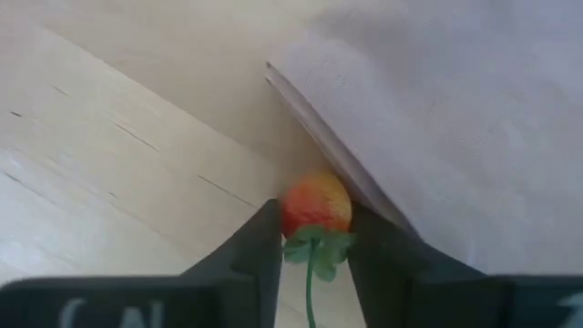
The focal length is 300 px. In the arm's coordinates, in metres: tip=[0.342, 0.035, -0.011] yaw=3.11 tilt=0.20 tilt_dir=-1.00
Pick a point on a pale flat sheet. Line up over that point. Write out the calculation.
Pale flat sheet: at (456, 118)
Where the gripper would land: (320, 215)
Gap right in the picture ≈ 0.037 m
Gap up in the picture ≈ 0.036 m
Picture right, in the arm's axes = (cos(yaw), sin(yaw)) = (cos(3.11), sin(3.11)) = (-1.000, 0.032)
Picture up, in the arm's axes = (-sin(yaw), cos(yaw)) = (-0.032, -1.000)
Move = gap right · picture right + gap up · picture up = 0.037 · (-1.000, 0.032) + 0.036 · (-0.032, -1.000) = (-0.038, -0.035) m
Target = tip + move = (0.342, 0.035) + (-0.038, -0.035) = (0.304, 0.000) m
Length of the move = √((-0.038)² + (-0.035)²) = 0.052 m
Lined up before the move (within 0.02 m)? 0.052 ≥ 0.02, so no
